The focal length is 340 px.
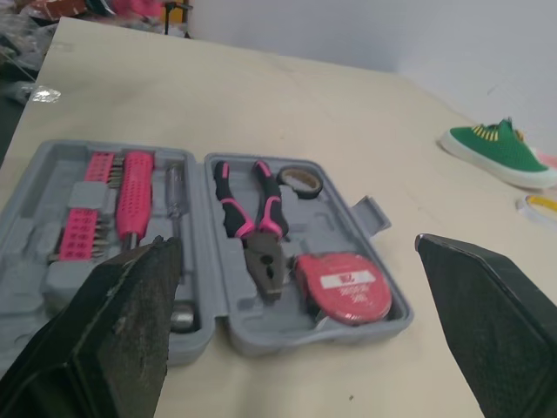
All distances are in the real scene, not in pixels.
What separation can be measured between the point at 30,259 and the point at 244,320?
126 mm

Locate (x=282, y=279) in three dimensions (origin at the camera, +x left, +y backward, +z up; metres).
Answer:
(-0.001, -0.218, -0.045)

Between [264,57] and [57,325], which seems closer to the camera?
[57,325]

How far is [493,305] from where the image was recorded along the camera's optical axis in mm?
67

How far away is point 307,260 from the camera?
233mm

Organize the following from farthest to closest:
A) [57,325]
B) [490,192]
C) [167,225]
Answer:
1. [490,192]
2. [167,225]
3. [57,325]

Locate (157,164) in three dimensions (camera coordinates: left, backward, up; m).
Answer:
(0.105, -0.291, 0.039)

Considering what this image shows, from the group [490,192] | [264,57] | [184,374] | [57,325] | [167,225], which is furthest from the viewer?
[264,57]

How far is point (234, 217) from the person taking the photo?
10.08 inches

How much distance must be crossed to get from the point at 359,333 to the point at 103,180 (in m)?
0.21

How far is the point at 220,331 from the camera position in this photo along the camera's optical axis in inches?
7.59

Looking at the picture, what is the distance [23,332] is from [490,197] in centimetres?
50.1

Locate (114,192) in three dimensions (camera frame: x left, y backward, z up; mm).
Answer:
(120, -246, 12)

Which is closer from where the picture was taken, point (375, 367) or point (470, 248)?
point (470, 248)

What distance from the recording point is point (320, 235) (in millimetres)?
274

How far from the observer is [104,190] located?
24.0 cm

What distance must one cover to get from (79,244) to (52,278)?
27mm

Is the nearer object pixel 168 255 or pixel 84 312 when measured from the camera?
pixel 84 312

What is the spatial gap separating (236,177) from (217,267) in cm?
11.6

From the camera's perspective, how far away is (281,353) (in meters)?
0.19

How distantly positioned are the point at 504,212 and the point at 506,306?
433 mm

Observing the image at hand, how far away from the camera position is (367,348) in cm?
21.0

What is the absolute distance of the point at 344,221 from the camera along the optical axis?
289 millimetres
